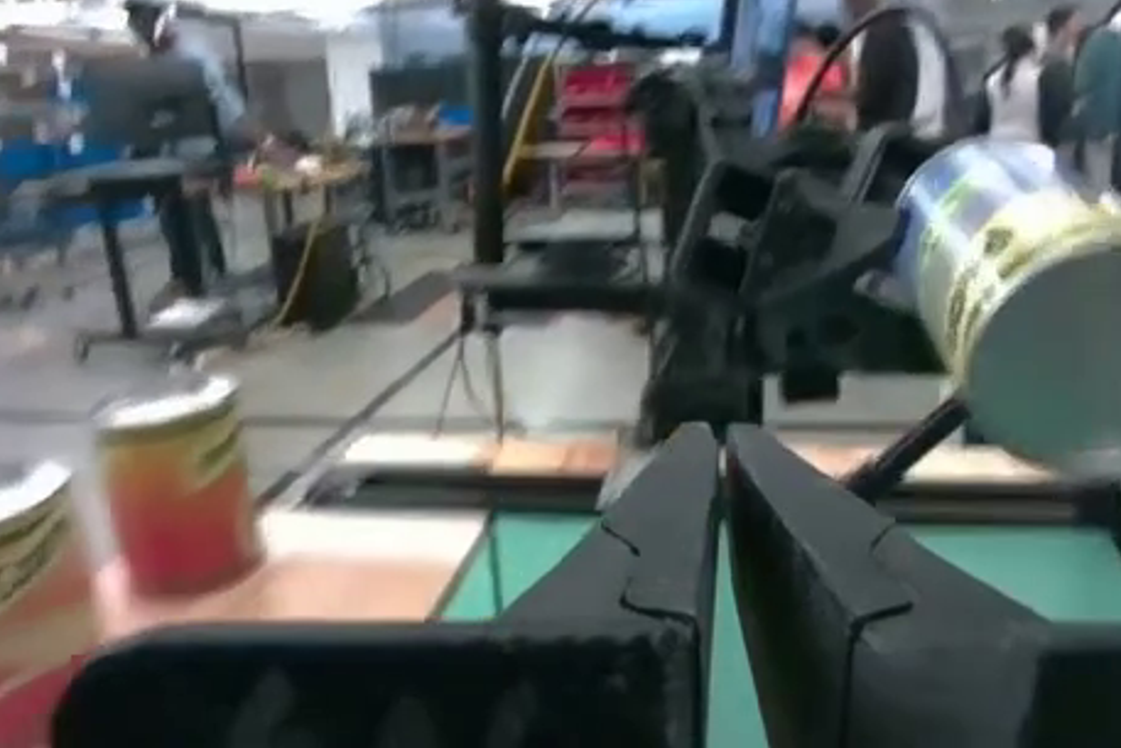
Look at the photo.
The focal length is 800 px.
What's the distance to the orange can at (168,430) from the camera position in centimeters? Return JSON.
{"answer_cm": 37.2}

I need the length of the orange can at (168,430). (in centimeters) Return JSON.
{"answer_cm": 10.4}

